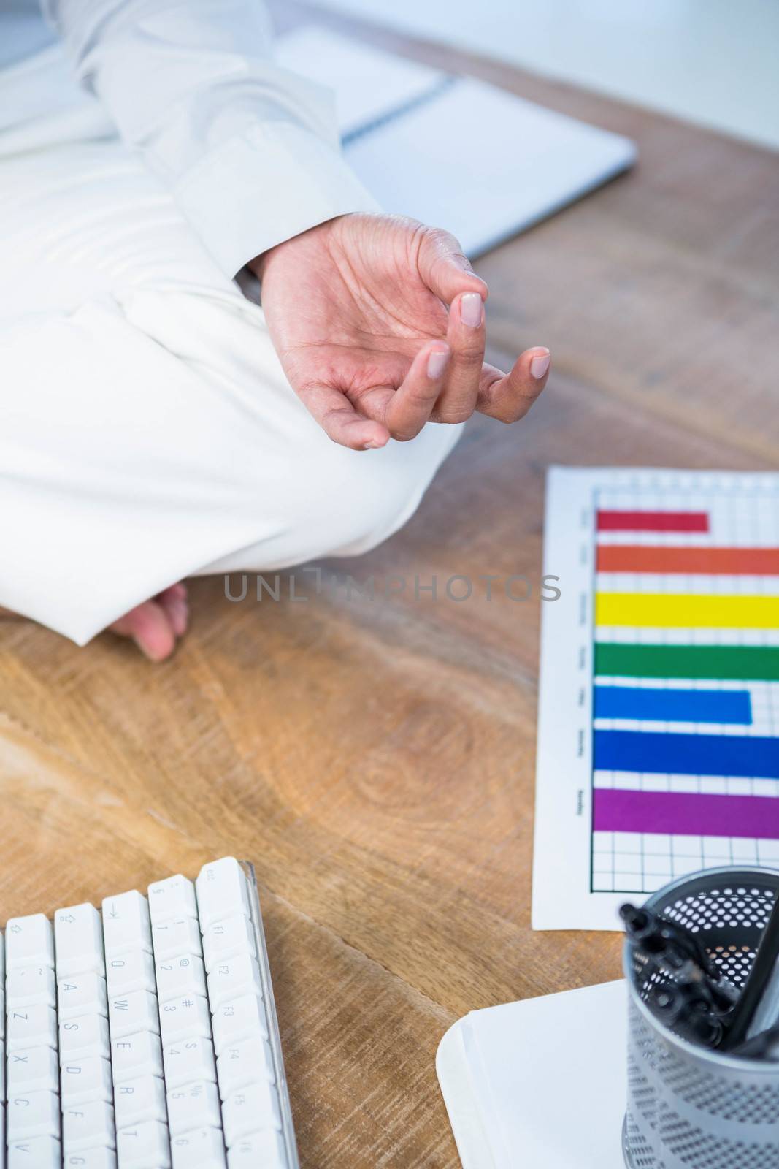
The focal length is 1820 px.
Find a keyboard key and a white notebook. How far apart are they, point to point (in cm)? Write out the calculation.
Keyboard key: pixel (78, 940), depth ≈ 74.5 cm
White notebook: pixel (452, 142), depth ≈ 123.4 cm
Offset in the image plane ≈ 47.7 cm
Depth offset = 123.4 − 74.5 = 48.9 cm
Total distance = √(offset in the image plane² + depth offset²) = √(47.7² + 48.9²) = 68.3 cm
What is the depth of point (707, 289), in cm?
111.2
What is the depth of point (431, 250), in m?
0.803
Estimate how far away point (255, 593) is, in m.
0.951
